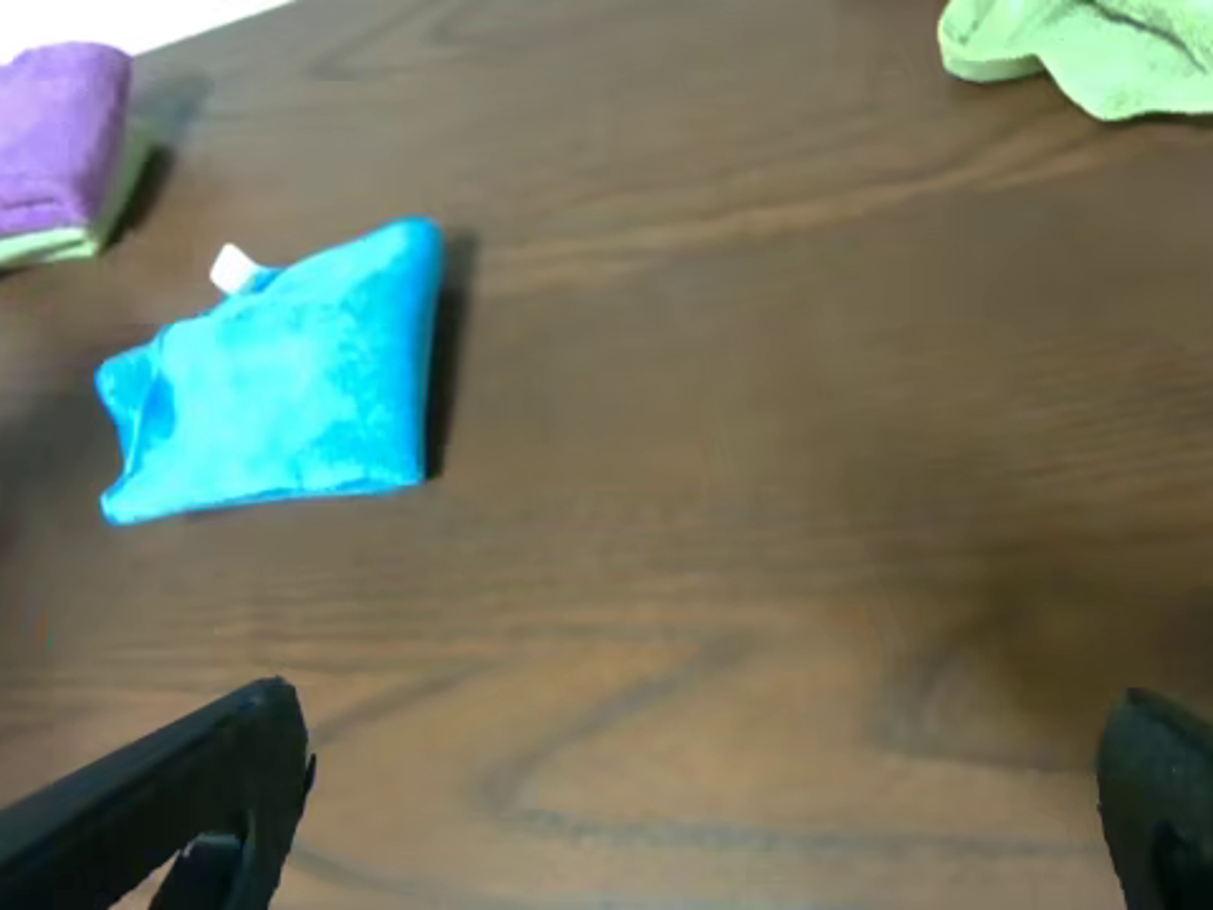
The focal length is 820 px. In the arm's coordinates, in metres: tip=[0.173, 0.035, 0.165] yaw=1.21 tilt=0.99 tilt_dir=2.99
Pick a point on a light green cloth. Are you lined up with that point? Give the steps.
Light green cloth: pixel (1140, 54)
Spot straight below the gripper: (870, 859)
Offset right in the image ≈ 0.139 m
Offset up in the image ≈ 0.286 m
Image right, in the arm's axes = (cos(yaw), sin(yaw)) = (cos(1.21), sin(1.21)) = (0.353, 0.936)
Image up, in the arm's axes = (-sin(yaw), cos(yaw)) = (-0.936, 0.353)
Move = offset right * image right + offset up * image up = 0.139 * (0.353, 0.936) + 0.286 * (-0.936, 0.353) = (-0.219, 0.231) m
Target = tip + move = (0.173, 0.035) + (-0.219, 0.231) = (-0.046, 0.266) m
Length of the move = sqrt((-0.219)^2 + 0.231^2) = 0.318 m
Lined up (within 0.02 m)? 0.318 >= 0.02, so no
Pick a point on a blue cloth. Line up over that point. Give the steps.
Blue cloth: pixel (264, 405)
Spot straight below the gripper: (870, 859)
Offset right in the image ≈ -0.231 m
Offset up in the image ≈ 0.171 m
Image right, in the arm's axes = (cos(yaw), sin(yaw)) = (cos(1.21), sin(1.21)) = (0.353, 0.936)
Image up, in the arm's axes = (-sin(yaw), cos(yaw)) = (-0.936, 0.353)
Move = offset right * image right + offset up * image up = -0.231 * (0.353, 0.936) + 0.171 * (-0.936, 0.353) = (-0.242, -0.156) m
Target = tip + move = (0.173, 0.035) + (-0.242, -0.156) = (-0.069, -0.121) m
Length of the move = sqrt((-0.242)^2 + (-0.156)^2) = 0.288 m
Lined up already (within 0.02 m)? 0.288 >= 0.02, so no
